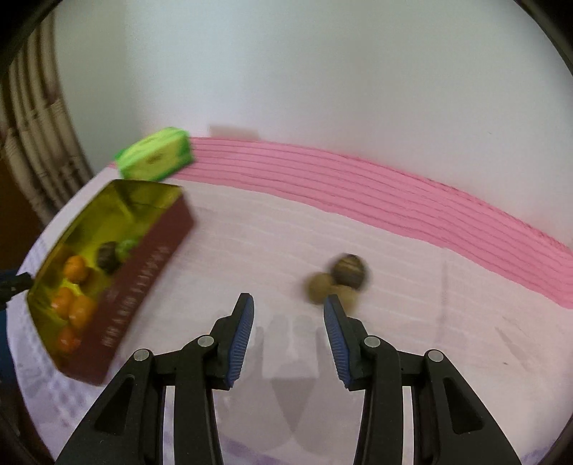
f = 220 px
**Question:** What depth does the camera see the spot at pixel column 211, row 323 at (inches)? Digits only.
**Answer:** 6.8

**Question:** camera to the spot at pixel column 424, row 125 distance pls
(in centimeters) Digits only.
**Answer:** 24.8

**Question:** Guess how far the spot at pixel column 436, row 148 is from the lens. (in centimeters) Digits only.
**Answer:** 26.3

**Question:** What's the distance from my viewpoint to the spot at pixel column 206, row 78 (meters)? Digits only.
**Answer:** 0.314

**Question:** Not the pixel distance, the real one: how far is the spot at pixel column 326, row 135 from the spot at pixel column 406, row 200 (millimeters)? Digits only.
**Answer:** 169

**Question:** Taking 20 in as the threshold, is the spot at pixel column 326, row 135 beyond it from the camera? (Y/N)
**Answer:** N.

